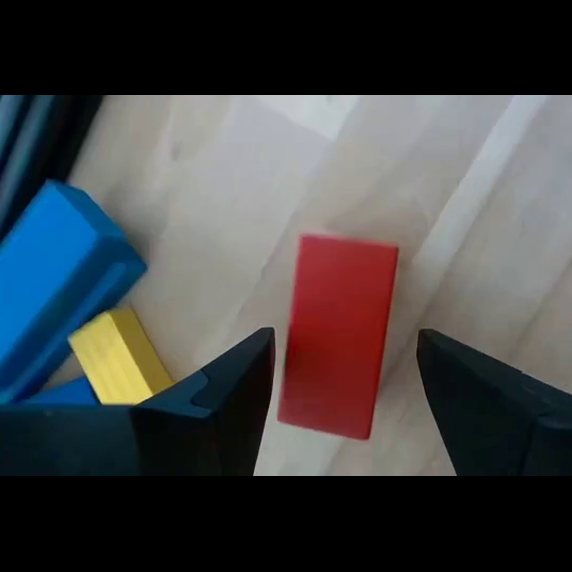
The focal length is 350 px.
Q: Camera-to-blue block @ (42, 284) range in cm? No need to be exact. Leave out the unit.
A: 12
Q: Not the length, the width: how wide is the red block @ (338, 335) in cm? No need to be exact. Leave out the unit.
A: 3
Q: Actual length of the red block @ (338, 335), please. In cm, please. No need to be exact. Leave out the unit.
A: 6
